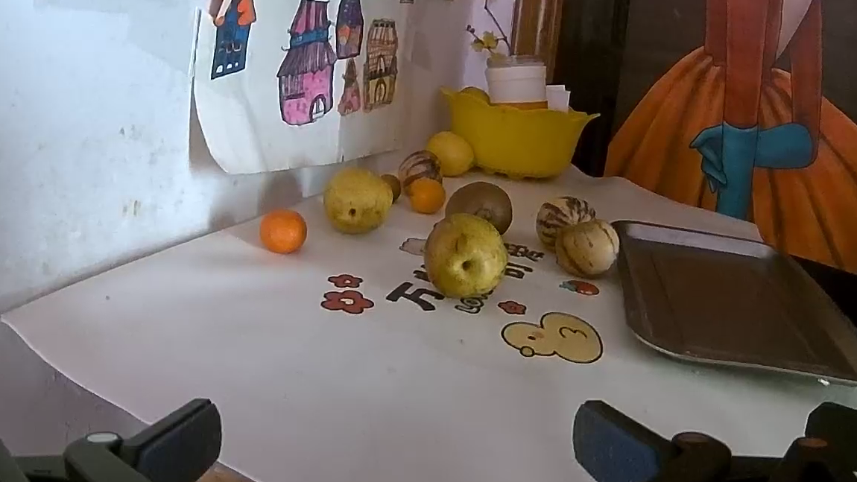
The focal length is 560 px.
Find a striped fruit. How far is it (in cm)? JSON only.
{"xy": [560, 213], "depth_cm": 44.4}
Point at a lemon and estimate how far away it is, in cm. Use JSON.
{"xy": [456, 156], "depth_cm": 67.0}
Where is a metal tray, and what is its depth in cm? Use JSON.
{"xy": [720, 300], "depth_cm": 40.1}
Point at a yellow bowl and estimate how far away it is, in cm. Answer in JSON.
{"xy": [513, 142], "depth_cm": 67.7}
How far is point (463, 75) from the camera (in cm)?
82.0
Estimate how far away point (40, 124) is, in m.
0.249
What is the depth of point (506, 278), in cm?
39.6
